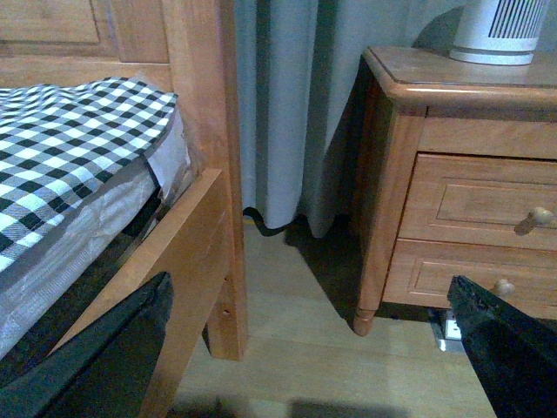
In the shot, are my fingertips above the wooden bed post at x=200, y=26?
No.

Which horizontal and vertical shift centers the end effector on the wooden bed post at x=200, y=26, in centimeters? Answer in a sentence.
Lining the jaws up with the wooden bed post at x=200, y=26 requires a translation of 8.6 centimeters to the left and 5.9 centimeters up.

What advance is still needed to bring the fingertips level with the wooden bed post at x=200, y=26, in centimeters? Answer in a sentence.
The wooden bed post at x=200, y=26 lies ahead of the gripper tips, along the gripper axis, by 31.4 centimeters.

